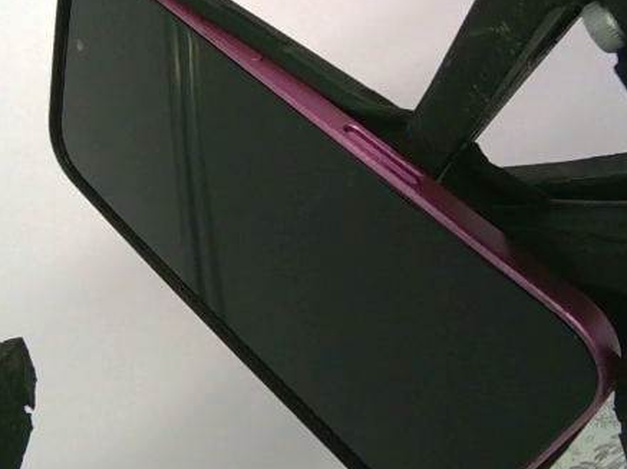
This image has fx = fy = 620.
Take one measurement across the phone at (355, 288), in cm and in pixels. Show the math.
Physical span ≈ 14.8 cm
Edge pixels: (56, 32), (550, 455)
Apparent span = √((550 - 56)² + (455 - 32)²) = 650 px
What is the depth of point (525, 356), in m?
0.103
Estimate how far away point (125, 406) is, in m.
0.438
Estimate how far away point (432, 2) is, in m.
0.463
